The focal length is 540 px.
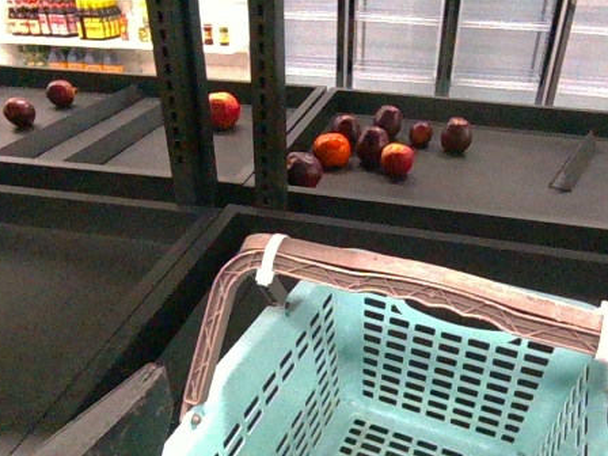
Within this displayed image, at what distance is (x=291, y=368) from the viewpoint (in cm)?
47.6

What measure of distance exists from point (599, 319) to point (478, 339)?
239 millimetres

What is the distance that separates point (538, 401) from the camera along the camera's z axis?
0.507 meters

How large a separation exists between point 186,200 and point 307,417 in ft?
1.749

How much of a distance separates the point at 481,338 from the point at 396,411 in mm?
141

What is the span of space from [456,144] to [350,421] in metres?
0.950

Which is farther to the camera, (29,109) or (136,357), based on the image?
(29,109)

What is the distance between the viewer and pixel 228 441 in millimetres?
393

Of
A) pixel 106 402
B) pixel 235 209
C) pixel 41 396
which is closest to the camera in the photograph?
pixel 106 402

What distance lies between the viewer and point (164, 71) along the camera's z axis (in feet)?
2.792

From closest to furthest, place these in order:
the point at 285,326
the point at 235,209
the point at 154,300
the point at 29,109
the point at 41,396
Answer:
the point at 285,326
the point at 41,396
the point at 154,300
the point at 235,209
the point at 29,109

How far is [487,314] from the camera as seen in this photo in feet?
0.992

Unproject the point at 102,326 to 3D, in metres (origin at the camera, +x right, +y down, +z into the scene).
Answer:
(-0.245, 0.121, 0.668)

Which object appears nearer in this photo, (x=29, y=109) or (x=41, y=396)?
(x=41, y=396)

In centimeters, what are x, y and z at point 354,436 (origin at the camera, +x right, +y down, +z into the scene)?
(5.4, 22.4, 56.5)

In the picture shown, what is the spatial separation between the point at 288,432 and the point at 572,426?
0.246m

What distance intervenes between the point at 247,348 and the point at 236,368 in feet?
0.067

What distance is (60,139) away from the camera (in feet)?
4.740

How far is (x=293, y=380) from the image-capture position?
0.483m

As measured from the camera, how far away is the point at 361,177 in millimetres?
1259

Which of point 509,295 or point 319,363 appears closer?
point 509,295

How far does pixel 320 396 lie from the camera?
21.54 inches

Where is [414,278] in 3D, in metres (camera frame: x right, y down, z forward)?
(0.068, 0.031, 0.329)
